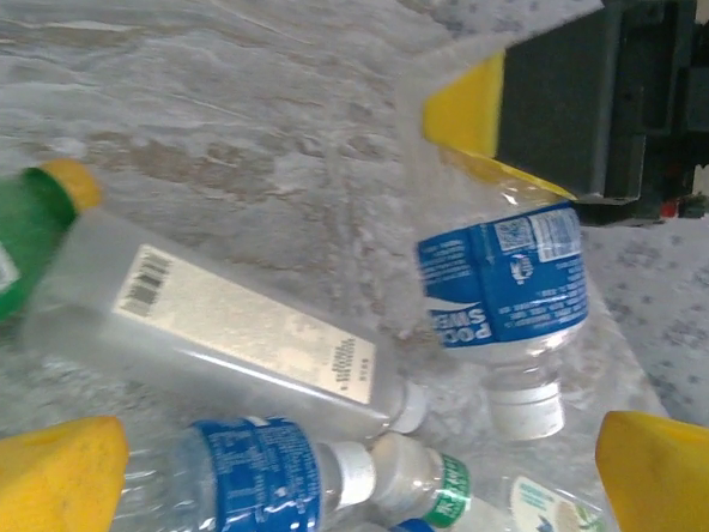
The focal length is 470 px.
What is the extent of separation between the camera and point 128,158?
0.271 metres

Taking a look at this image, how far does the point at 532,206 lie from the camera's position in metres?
0.181

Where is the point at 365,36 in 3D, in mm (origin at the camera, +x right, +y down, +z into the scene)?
(12, -233, 475)

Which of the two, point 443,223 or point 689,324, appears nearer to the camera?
point 443,223

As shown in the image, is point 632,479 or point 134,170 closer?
point 632,479

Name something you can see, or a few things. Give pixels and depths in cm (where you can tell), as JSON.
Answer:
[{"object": "held bottle", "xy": [502, 288], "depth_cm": 17.6}, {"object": "flat clear bottle", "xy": [204, 324]}]

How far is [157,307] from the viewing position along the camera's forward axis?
0.624 feet

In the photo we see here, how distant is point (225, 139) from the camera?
0.318 meters

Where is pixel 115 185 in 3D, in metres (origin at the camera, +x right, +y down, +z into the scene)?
(-0.134, -0.045, 0.260)

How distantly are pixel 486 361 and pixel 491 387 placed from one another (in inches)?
0.55

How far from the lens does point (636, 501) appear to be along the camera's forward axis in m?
0.080

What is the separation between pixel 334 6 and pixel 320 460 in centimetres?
42.5

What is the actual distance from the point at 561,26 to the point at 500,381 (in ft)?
0.428

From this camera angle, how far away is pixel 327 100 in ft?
1.312

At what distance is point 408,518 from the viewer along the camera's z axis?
0.858 ft

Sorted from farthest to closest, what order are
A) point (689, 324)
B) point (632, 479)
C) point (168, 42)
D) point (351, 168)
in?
point (689, 324), point (351, 168), point (168, 42), point (632, 479)

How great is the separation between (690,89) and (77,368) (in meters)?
0.261

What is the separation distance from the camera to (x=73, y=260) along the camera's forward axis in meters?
0.180
